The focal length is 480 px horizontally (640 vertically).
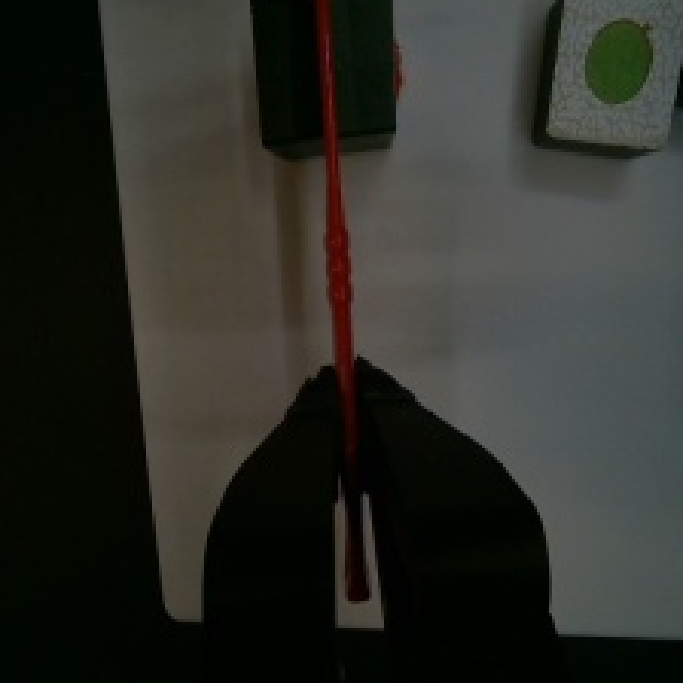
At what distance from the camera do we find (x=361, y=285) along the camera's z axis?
0.617 ft

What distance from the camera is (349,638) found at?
0.210m

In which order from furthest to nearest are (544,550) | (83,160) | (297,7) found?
(83,160), (297,7), (544,550)

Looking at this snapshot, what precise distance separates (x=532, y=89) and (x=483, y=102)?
1.7 centimetres

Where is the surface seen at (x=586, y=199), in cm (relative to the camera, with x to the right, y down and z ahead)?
(8.9, -3.8, 17.5)

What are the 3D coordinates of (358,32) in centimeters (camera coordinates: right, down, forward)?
(0.5, -6.7, 13.7)

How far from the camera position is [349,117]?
0.140 metres

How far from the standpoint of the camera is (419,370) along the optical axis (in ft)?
0.625

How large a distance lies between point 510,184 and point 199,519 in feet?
0.545

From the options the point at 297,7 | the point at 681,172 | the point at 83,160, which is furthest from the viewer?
the point at 83,160

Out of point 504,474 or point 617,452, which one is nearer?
point 504,474

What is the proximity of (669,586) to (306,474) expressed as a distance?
0.594 feet

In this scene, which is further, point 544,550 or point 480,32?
point 480,32

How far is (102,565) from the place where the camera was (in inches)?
8.68

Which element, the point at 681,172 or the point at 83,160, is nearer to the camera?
the point at 681,172

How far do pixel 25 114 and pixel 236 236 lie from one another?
97mm

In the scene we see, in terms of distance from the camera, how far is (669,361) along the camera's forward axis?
180 millimetres

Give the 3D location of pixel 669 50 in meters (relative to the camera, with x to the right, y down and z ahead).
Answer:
(0.097, -0.064, 0.143)

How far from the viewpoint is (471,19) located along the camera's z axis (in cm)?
17.0

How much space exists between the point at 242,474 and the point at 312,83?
0.092 meters

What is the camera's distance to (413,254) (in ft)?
0.604

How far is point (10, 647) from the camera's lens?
9.20 inches

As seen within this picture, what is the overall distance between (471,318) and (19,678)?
259 mm
